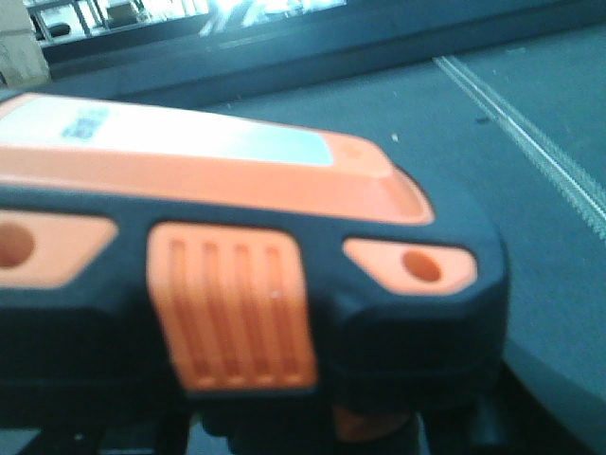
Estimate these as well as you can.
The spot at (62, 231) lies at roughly 5.9 centimeters from the camera.
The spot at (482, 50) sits 64.8 centimeters from the camera.
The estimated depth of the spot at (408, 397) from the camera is 6.5 centimeters.
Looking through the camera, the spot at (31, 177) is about 6.3 centimeters away.
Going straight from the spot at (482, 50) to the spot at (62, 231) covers 69.0 centimeters.
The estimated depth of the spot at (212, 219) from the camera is 6.3 centimeters.
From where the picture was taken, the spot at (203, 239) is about 6.1 centimeters away.
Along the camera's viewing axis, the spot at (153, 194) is 6.4 centimeters out.
